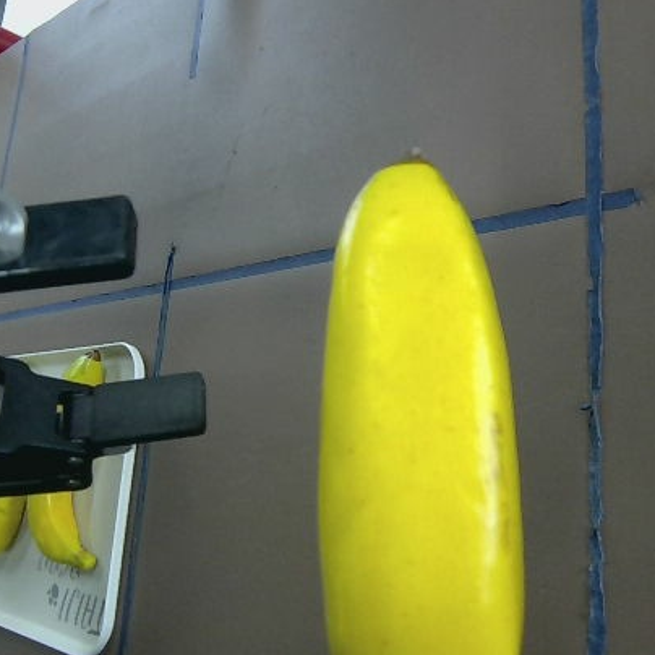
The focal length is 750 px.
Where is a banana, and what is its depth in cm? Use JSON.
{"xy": [422, 548], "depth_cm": 12.2}
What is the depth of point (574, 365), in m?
0.402
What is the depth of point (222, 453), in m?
0.578
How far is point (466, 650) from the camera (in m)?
0.119
